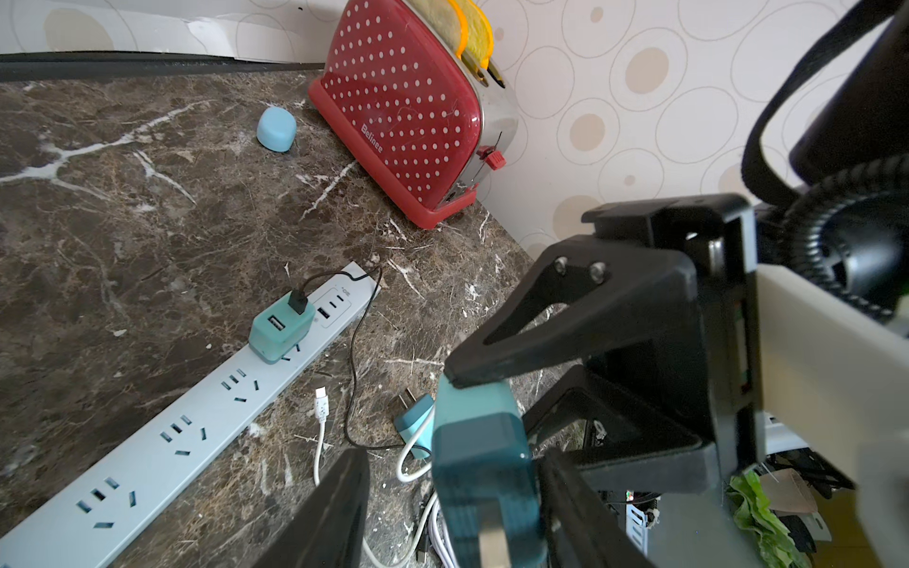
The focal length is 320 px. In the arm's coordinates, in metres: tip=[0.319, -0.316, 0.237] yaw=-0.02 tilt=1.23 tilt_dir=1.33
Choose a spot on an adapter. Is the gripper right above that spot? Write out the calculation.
Adapter: at (484, 472)
Spot straight below the gripper: (450, 463)
Offset right in the picture ≈ -0.001 m
Offset up in the picture ≈ -0.005 m
Picture right, in the arm's axes = (cos(yaw), sin(yaw)) = (cos(-0.02), sin(-0.02)) = (1.000, -0.020)
Picture up, in the arm's axes = (-sin(yaw), cos(yaw)) = (0.020, 1.000)
Move = offset right × picture right + offset up × picture up = -0.001 × (1.000, -0.020) + (-0.005) × (0.020, 1.000) = (-0.001, -0.005) m
New position = tip + move = (0.319, -0.316) + (-0.001, -0.005) = (0.318, -0.321) m
Length of the move = √((-0.001)² + (-0.005)²) = 0.005 m
Lined up (within 0.02 m)? 0.005 < 0.02, so yes
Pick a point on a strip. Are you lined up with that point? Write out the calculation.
Strip: at (197, 422)
Spot straight below the gripper: (450, 463)
Offset right in the picture ≈ -0.084 m
Offset up in the picture ≈ 0.049 m
Picture right, in the arm's axes = (cos(yaw), sin(yaw)) = (cos(-0.02), sin(-0.02)) = (1.000, -0.020)
Picture up, in the arm's axes = (-sin(yaw), cos(yaw)) = (0.020, 1.000)
Move = offset right × picture right + offset up × picture up = -0.084 × (1.000, -0.020) + 0.049 × (0.020, 1.000) = (-0.083, 0.051) m
New position = tip + move = (0.319, -0.316) + (-0.083, 0.051) = (0.236, -0.265) m
Length of the move = √((-0.083)² + 0.051²) = 0.097 m
Lined up (within 0.02 m)? 0.097 ≥ 0.02, so no
